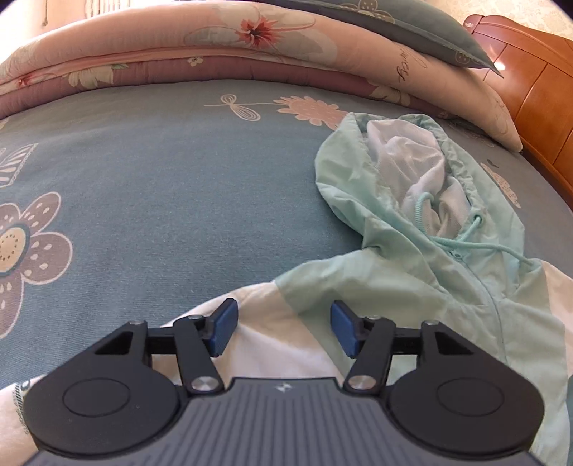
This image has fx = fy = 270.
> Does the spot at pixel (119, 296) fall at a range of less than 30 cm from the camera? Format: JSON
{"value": true}
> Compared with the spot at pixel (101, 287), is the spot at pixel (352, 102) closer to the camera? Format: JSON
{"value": false}
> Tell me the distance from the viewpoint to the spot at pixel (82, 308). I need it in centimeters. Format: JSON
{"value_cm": 14.2}
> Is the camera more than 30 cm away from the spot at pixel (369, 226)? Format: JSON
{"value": false}
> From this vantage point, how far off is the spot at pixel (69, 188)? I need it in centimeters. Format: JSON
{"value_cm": 21.2}
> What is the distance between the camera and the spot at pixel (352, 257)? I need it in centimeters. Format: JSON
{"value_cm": 17.8}
